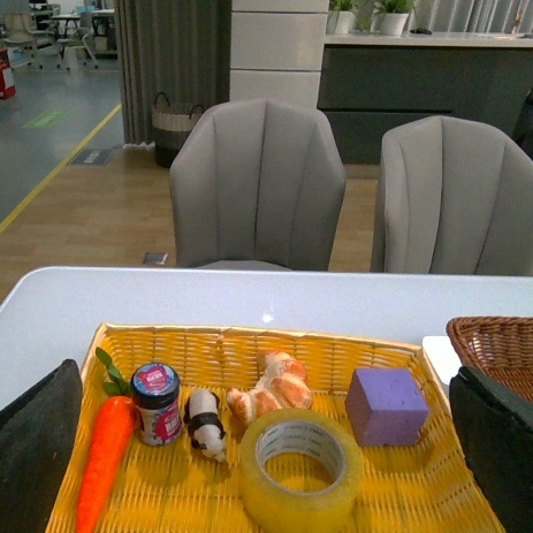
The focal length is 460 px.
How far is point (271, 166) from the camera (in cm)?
106.8
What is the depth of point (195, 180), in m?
1.062
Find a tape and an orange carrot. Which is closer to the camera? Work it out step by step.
Tape: at (297, 517), depth ~ 37.5 cm
Orange carrot: at (111, 434), depth ~ 44.4 cm
Comparison: 37.5 < 44.4
Closer: tape
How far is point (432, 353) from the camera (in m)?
0.613
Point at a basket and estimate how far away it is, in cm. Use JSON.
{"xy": [175, 500], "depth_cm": 42.8}
